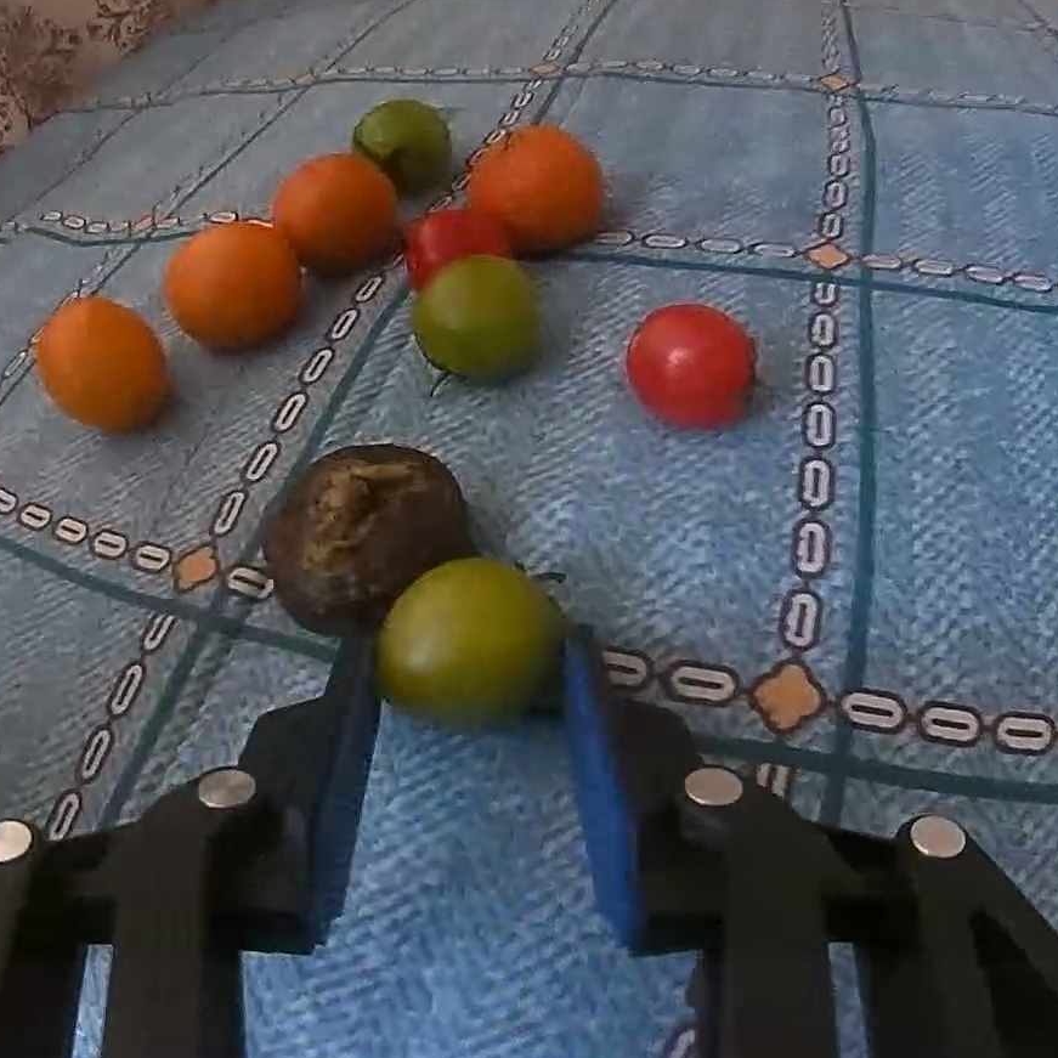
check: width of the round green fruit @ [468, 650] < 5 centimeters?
yes
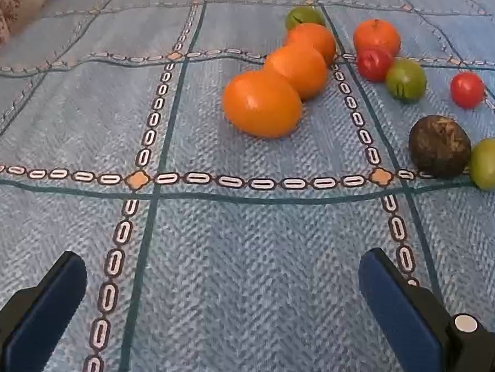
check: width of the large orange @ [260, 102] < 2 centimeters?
no
